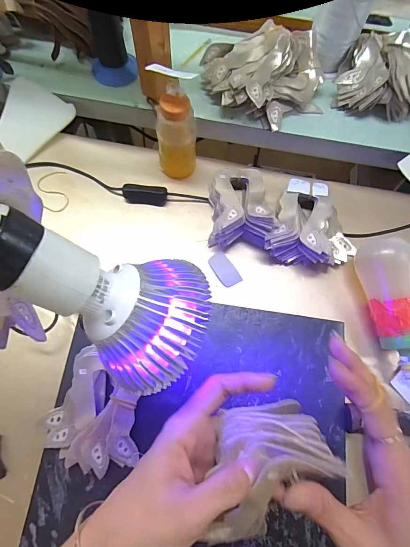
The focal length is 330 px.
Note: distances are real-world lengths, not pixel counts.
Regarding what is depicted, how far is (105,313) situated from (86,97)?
1.409 feet

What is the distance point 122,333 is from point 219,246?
273 mm

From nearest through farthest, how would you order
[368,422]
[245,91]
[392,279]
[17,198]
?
[17,198], [368,422], [392,279], [245,91]

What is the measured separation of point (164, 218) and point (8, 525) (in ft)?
1.237

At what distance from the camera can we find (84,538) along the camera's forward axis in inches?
7.75

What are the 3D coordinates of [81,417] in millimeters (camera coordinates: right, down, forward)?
(-123, 144, 326)

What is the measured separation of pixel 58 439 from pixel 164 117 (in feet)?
1.203

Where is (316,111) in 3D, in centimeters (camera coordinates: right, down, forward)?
(16.6, -24.0, 48.4)

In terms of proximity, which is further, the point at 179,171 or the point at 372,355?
the point at 179,171

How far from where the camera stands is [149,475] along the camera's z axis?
197 mm

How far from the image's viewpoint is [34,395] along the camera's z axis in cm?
37.4

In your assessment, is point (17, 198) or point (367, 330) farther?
point (367, 330)

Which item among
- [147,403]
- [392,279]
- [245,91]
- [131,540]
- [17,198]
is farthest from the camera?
[245,91]

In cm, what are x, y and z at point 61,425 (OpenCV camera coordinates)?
(-14.7, 15.5, 33.3)

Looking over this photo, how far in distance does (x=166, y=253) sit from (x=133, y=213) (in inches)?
3.00

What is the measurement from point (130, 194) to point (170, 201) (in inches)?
2.17

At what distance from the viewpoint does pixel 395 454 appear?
0.203 meters

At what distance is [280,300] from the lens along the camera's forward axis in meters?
0.417

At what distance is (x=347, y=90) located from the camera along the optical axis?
470 millimetres

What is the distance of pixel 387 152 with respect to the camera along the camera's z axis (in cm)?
46.8

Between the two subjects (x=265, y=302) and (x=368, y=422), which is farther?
(x=265, y=302)

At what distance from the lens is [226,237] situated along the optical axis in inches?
16.50

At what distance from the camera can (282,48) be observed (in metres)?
0.440
